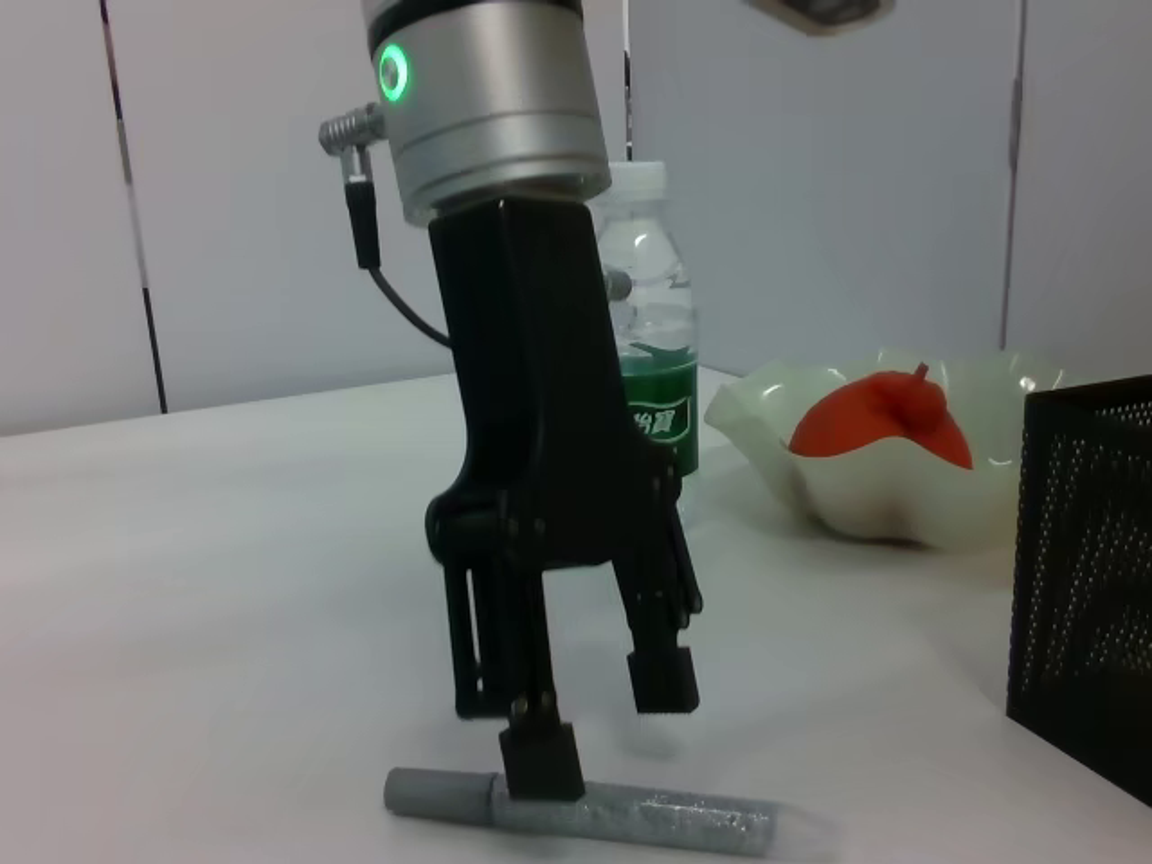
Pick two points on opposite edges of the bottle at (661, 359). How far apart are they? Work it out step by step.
Real size ≈ 18.2 cm
Edges: (626, 162), (691, 520)
Size in the image = √((691 - 626)² + (520 - 162)²) = 364 px
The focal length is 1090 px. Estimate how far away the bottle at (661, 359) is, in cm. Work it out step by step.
Depth = focal length × real size / size in the image = 1090 × 18.2 / 364 = 54.5 cm
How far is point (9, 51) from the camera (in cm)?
74.3
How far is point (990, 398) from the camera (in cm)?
61.3
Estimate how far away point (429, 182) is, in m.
0.267
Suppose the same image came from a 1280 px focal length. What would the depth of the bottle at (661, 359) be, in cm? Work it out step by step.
Depth = focal length × real size / size in the image = 1280 × 18.2 / 364 = 64.0 cm
